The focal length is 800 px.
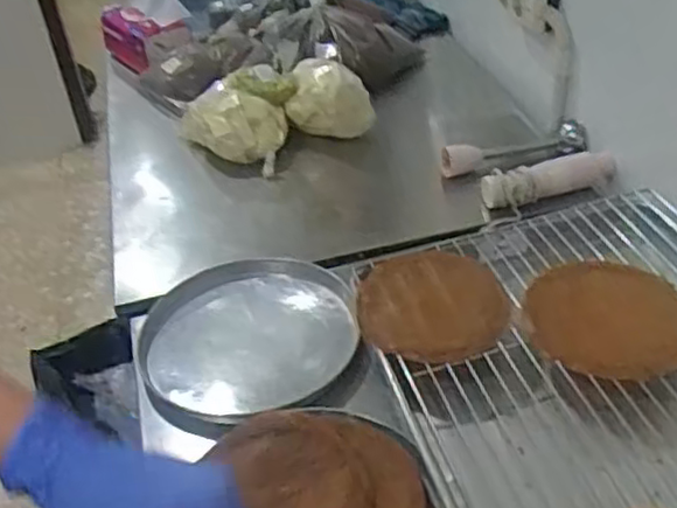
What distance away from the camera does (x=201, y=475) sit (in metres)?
0.383

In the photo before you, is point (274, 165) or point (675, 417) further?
point (274, 165)

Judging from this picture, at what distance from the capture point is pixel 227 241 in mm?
1084

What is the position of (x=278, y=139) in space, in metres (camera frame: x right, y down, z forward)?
(-0.091, -0.174, 1.209)

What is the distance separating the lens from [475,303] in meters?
0.862

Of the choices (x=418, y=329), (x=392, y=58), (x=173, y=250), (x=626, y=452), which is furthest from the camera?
(x=392, y=58)

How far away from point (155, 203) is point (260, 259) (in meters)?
0.265

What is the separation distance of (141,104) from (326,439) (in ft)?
2.662

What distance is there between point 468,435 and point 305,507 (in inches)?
7.83

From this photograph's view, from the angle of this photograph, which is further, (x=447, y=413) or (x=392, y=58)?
(x=392, y=58)

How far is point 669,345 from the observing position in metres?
0.804

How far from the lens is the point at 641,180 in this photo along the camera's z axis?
3.514 ft

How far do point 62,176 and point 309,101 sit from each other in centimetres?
144.0

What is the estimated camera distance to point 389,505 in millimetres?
701

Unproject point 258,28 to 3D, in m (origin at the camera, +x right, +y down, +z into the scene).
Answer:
(-0.139, -0.390, 1.378)

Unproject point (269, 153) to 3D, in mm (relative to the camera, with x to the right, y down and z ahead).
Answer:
(-101, -146, 1155)

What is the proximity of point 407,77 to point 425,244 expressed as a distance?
1.679 feet

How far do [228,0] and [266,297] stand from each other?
799 millimetres

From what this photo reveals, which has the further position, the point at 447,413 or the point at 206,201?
the point at 206,201

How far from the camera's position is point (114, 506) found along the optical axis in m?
0.367

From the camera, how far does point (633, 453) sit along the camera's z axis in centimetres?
76.8

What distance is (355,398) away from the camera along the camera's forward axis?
825mm

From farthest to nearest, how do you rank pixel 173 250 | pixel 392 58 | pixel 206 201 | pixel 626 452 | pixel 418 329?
1. pixel 392 58
2. pixel 206 201
3. pixel 173 250
4. pixel 418 329
5. pixel 626 452
